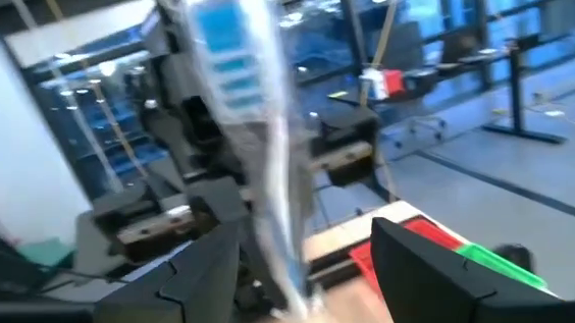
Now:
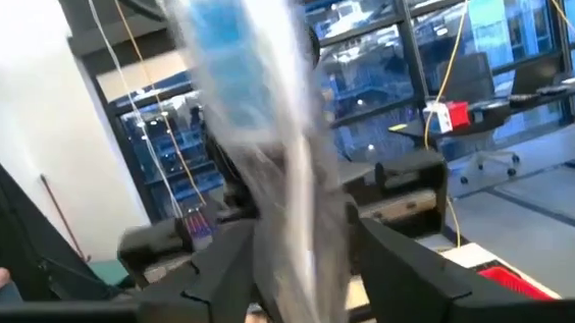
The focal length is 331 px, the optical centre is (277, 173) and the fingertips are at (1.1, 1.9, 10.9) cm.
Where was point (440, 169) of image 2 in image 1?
[374, 125]
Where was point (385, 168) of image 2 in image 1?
[328, 125]
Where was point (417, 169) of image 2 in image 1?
[354, 125]
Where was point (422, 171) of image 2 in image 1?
[359, 126]
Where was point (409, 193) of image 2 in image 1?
[348, 144]
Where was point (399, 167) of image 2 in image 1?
[339, 124]
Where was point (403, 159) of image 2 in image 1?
[342, 117]
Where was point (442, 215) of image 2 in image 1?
[375, 168]
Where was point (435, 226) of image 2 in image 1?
[366, 172]
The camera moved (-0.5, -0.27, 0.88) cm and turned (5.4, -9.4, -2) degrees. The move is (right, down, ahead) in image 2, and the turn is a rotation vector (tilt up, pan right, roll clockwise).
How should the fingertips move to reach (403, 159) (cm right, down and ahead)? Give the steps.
In image 1: (342, 117)
Lens distortion: small
With the camera's turn undone = (342, 117) rotated by (-5.4, 9.4, 2) degrees = (401, 150)
Disparity in y = 150 - 159 = -9 px, too small to triangulate
Depth ≈ 18.5 cm
Right of the camera = (x - centre x) * depth / focal length = (403 - 277) * 18.5 / 331 = 7.0 cm
Down from the camera = (y - centre y) * depth / focal length = (159 - 173) * 18.5 / 331 = -0.8 cm
Offset = (right, down, depth) - fingertips = (7.0, -0.8, 18.5) - (1.1, 1.9, 10.9) = (5.9, -2.7, 7.6) cm
Between the fingers? no
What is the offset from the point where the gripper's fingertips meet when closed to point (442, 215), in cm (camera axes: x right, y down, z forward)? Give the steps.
In image 1: (375, 168)
Lens distortion: small, but the parallax is too slight for a reliable depth
Depth ≈ 19.4 cm
Right of the camera = (x - centre x) * depth / focal length = (442 - 277) * 19.4 / 331 = 9.7 cm
Down from the camera = (y - centre y) * depth / focal length = (215 - 173) * 19.4 / 331 = 2.5 cm
Offset = (right, down, depth) - fingertips = (9.7, 2.5, 19.4) - (1.1, 1.9, 10.9) = (8.6, 0.6, 8.5) cm
Between the fingers? no
